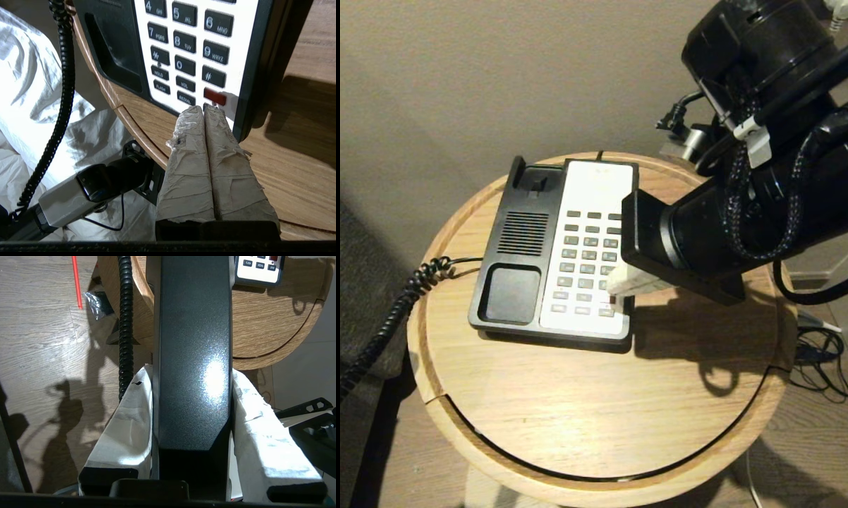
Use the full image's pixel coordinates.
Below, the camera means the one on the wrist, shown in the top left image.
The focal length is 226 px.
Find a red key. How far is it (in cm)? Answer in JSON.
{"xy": [214, 97], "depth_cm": 13.7}
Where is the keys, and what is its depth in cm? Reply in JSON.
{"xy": [186, 42], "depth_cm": 12.3}
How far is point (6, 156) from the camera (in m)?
1.189
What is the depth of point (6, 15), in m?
0.434
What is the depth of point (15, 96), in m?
0.532
